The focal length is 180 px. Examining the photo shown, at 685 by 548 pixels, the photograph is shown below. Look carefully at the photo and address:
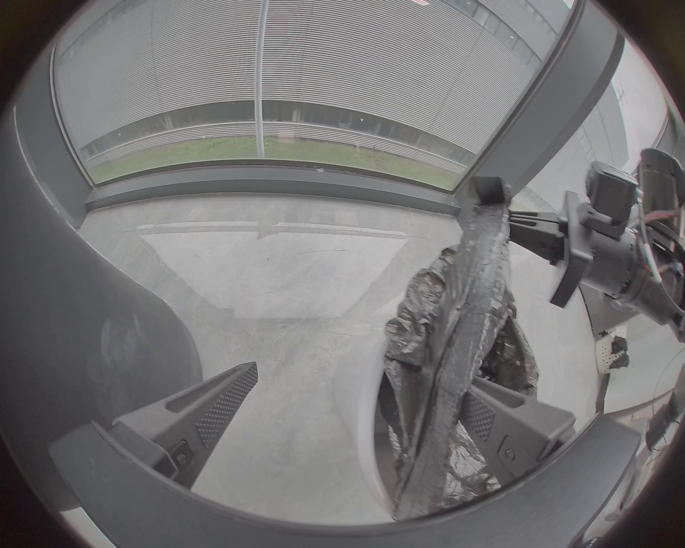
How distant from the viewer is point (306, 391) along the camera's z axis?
0.289 meters

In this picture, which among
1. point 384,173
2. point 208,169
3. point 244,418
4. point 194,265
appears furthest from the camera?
point 384,173

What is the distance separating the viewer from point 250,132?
36.7cm

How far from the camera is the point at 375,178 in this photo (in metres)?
0.521

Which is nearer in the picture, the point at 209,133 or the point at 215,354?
the point at 215,354

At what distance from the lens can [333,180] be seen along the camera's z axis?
47.5 centimetres

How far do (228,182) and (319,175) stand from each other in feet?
0.819

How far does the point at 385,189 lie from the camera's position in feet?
1.665

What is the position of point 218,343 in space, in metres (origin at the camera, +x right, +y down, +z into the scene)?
(-0.225, 0.126, 0.285)

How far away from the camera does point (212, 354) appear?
0.900 feet

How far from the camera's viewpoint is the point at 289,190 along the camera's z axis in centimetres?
46.4

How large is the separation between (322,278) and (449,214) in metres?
0.537

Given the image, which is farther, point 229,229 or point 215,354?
point 229,229

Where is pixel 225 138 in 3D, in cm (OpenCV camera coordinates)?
(-30.6, -35.6, 36.0)

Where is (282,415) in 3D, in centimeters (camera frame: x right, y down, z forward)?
(-10.3, 24.2, 26.0)

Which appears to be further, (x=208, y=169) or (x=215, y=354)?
(x=208, y=169)

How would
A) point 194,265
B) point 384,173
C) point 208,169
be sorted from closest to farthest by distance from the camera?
point 194,265
point 208,169
point 384,173

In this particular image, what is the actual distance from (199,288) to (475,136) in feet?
2.704

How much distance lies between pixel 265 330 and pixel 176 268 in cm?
24.9

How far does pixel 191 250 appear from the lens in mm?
343

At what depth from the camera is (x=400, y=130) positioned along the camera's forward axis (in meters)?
0.405

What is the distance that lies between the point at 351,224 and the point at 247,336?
0.355 metres

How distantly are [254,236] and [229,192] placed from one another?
0.181 meters
